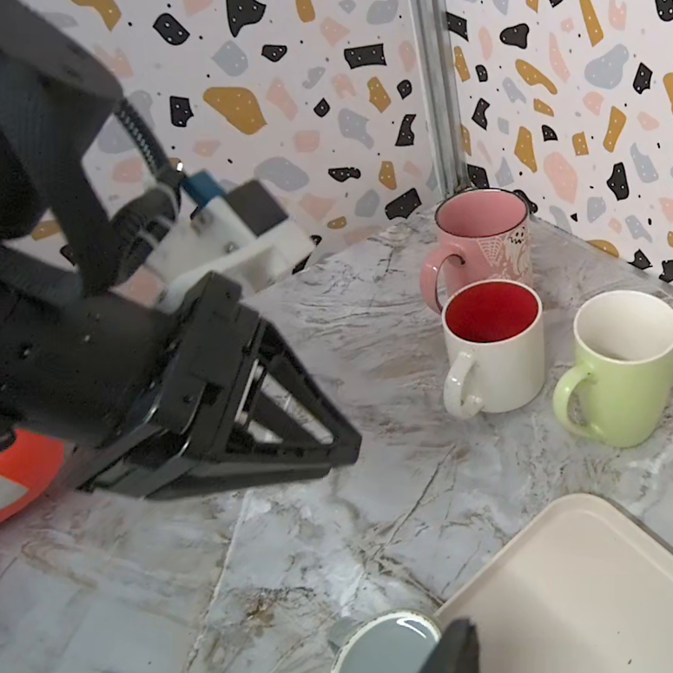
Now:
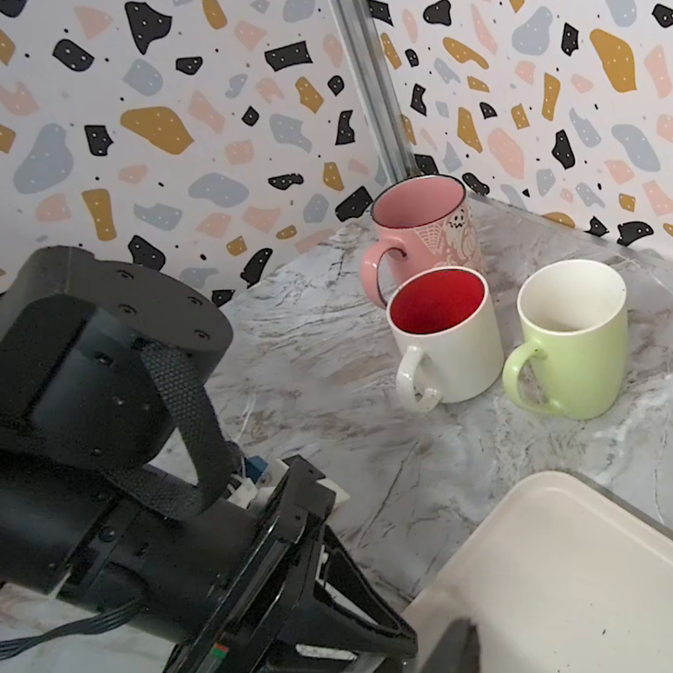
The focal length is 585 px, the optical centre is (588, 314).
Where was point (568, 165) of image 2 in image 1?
[621, 196]
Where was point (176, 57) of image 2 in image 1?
[264, 44]
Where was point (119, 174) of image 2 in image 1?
[194, 146]
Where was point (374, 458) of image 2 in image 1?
[411, 456]
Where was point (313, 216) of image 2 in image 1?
[364, 211]
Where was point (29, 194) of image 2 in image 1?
[109, 153]
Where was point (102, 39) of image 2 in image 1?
[199, 18]
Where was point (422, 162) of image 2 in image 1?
[473, 173]
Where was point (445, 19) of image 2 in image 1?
[521, 42]
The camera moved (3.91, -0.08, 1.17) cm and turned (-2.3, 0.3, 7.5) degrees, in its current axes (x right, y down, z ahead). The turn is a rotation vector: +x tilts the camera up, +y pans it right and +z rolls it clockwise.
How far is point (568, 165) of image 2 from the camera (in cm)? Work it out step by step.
In image 1: (621, 196)
Lens distortion: small, but non-square pixels can throw off triangulation
Depth by eye ≈ 67.2 cm
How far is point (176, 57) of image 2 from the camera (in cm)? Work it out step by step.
In image 1: (264, 44)
Lens distortion: small, but non-square pixels can throw off triangulation
Depth by eye ≈ 60.2 cm
